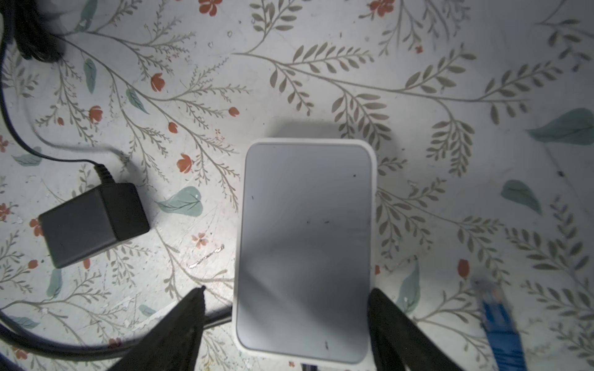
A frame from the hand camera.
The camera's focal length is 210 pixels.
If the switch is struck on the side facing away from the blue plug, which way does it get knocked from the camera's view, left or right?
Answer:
right
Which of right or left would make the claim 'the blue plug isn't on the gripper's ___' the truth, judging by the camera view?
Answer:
left
